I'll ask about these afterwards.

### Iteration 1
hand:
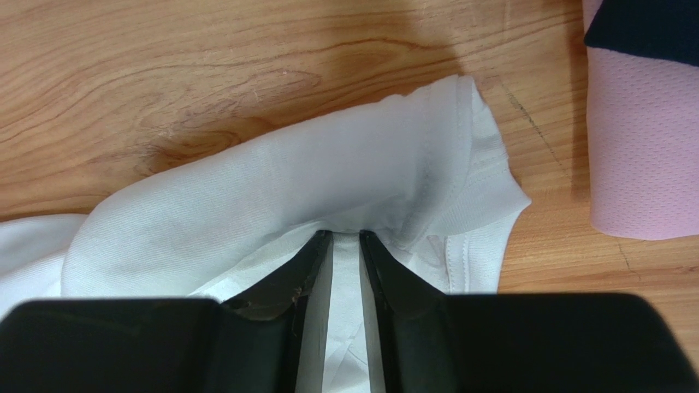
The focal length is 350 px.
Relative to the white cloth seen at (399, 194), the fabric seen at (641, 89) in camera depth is closer.
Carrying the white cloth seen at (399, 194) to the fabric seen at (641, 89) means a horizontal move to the right in the frame.
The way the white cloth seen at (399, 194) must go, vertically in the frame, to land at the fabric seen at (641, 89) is up.

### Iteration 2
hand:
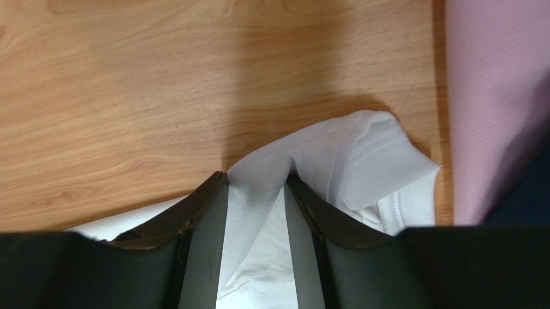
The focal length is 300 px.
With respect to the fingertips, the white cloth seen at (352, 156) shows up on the right side of the frame.
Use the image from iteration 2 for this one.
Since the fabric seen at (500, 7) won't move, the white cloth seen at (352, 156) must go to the right in the image to meet it.
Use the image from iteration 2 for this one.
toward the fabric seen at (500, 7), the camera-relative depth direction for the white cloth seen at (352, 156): closer
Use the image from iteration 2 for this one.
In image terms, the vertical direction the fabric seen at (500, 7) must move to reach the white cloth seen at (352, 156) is down.
